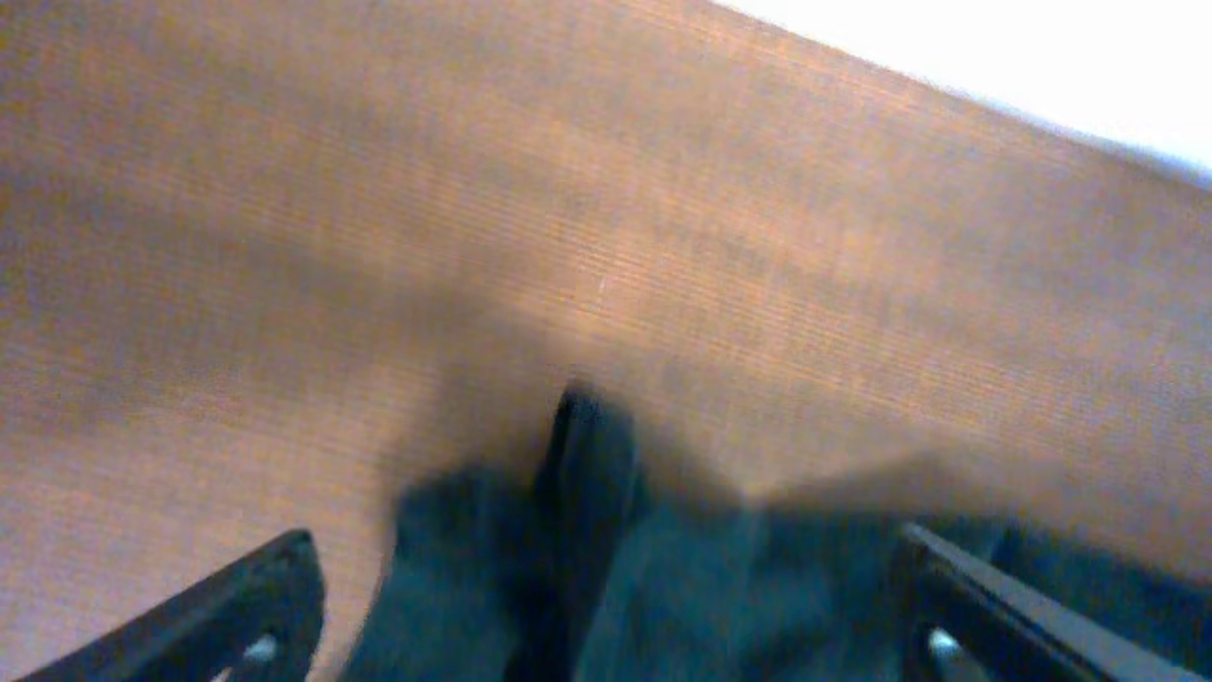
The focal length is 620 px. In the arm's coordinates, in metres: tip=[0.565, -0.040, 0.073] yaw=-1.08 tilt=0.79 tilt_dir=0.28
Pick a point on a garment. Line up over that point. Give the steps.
Garment: at (570, 578)
Going straight down, the gripper lands at: (541, 551)
Offset right in the picture ≈ 0.009 m
Offset up in the picture ≈ -0.007 m
Picture right, in the arm's axes = (cos(yaw), sin(yaw)) = (cos(-1.08), sin(-1.08)) = (0.471, -0.882)
Picture up, in the arm's axes = (-sin(yaw), cos(yaw)) = (0.882, 0.471)
Move = offset right * picture right + offset up * picture up = 0.009 * (0.471, -0.882) + (-0.007) * (0.882, 0.471) = (-0.002, -0.011) m
Goal = tip + move = (0.565, -0.040) + (-0.002, -0.011) = (0.563, -0.051) m
Distance to move = sqrt((-0.002)^2 + (-0.011)^2) = 0.011 m
Lined up already (within 0.02 m)? 0.011 < 0.02, so yes
